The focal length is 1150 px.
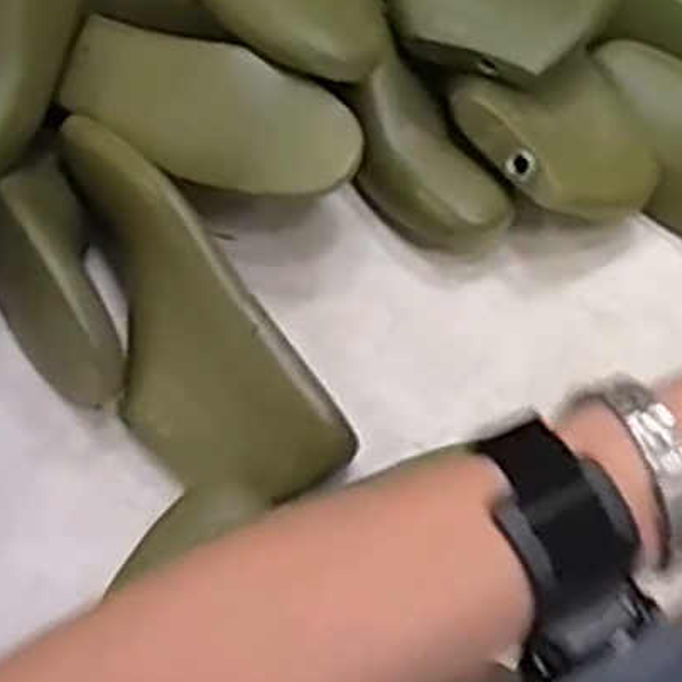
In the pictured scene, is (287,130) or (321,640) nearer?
(321,640)

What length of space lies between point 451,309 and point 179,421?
17.7 cm

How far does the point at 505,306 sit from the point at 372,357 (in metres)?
0.087

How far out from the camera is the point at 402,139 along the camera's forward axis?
67.3 cm

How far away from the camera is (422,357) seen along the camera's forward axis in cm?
63.7

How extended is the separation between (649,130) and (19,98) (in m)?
0.348

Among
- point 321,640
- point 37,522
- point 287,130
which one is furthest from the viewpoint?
point 287,130

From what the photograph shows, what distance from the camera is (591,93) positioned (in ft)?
2.204

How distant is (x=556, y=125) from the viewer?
66.0 cm

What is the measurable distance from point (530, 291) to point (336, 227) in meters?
0.120

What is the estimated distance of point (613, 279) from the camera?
681mm

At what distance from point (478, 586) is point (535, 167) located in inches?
14.05

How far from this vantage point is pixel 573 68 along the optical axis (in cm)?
67.6

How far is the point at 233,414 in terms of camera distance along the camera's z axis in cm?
56.4

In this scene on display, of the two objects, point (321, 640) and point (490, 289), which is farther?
point (490, 289)

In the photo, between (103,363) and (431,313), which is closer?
(103,363)

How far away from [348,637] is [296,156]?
359mm

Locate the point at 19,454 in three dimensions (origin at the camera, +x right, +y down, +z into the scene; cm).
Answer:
(-16.6, 5.9, 58.1)

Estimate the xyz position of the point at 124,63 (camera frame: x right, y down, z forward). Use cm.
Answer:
(-12.4, -15.9, 64.9)

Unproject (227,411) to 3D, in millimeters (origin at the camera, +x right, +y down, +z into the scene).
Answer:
(-56, 34, 564)

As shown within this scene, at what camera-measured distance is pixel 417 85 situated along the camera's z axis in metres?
0.685

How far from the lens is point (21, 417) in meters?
0.594

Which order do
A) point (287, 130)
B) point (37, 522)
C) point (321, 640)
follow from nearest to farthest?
point (321, 640)
point (37, 522)
point (287, 130)
